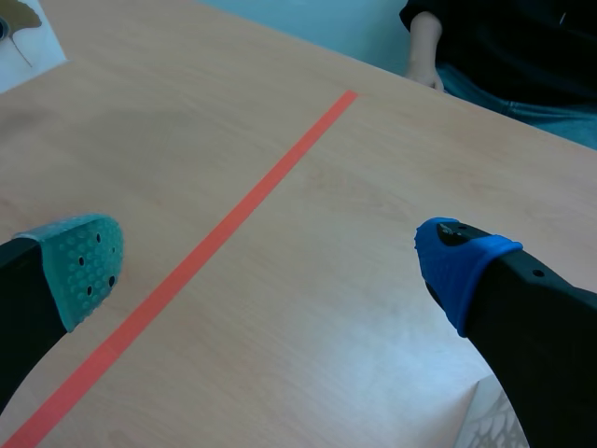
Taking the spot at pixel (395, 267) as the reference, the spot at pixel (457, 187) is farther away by three inches.
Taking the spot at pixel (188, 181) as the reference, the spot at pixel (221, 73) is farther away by six inches.
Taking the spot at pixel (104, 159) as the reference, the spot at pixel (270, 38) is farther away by eight inches.
